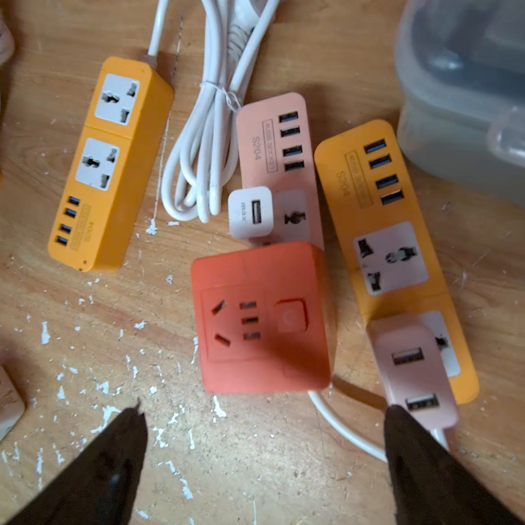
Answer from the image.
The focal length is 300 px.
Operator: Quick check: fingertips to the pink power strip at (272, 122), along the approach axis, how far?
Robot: 0.151 m.
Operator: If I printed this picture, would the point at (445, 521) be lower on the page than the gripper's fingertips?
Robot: Yes.
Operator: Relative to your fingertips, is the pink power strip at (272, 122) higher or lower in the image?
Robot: Higher.
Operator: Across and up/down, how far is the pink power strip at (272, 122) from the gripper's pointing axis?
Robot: Right: 0.005 m, up: 0.072 m.
